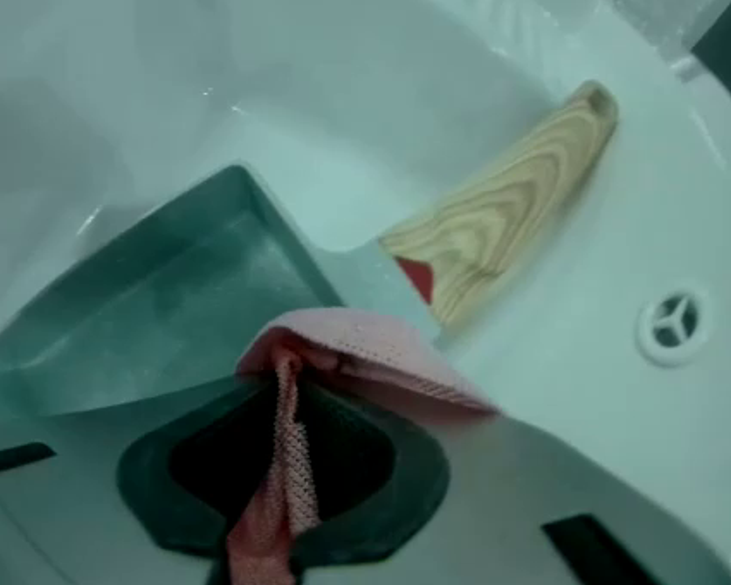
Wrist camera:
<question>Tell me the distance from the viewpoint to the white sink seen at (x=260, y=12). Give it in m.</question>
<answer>about 0.089 metres</answer>
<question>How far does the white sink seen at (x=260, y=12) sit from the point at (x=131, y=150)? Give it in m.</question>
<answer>about 0.121 metres</answer>
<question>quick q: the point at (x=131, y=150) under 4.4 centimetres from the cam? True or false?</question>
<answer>false</answer>
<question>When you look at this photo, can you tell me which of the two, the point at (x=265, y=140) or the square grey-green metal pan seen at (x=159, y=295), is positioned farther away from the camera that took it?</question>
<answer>the point at (x=265, y=140)</answer>
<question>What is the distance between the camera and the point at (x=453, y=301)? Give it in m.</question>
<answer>about 0.092 metres</answer>
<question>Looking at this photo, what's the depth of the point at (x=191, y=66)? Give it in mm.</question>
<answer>about 102 millimetres</answer>
